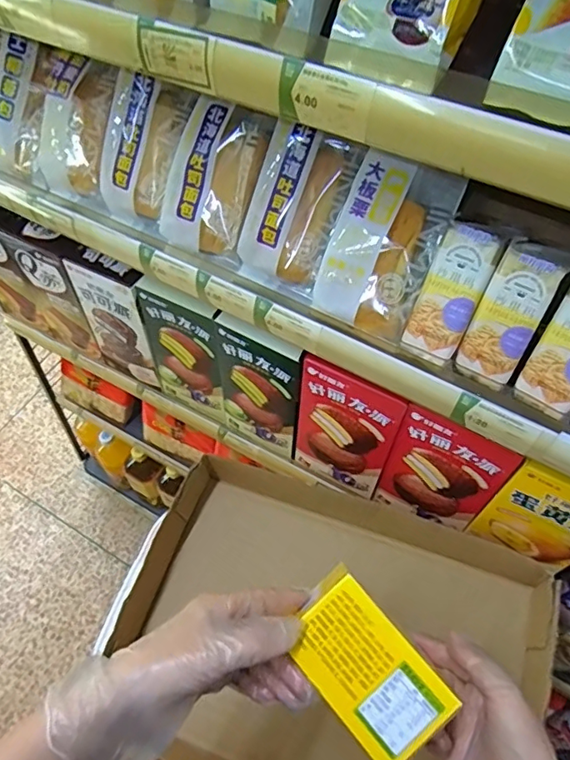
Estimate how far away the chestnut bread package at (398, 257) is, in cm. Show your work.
Edges: (428, 167), (357, 329)
Real size: about 15.2 cm
Apparent size = sqrt((428 - 357)^2 + (329 - 167)^2) = 177 px
Focal length: about 530 px
Depth = focal length * real size / apparent size = 530 * 15.2 / 177 = 45.5 cm
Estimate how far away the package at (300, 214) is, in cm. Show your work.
Edges: (320, 132), (266, 281)
Real size: about 14.7 cm
Apparent size = sqrt((320 - 266)^2 + (281 - 132)^2) = 158 px
Depth = focal length * real size / apparent size = 530 * 14.7 / 158 = 49.3 cm
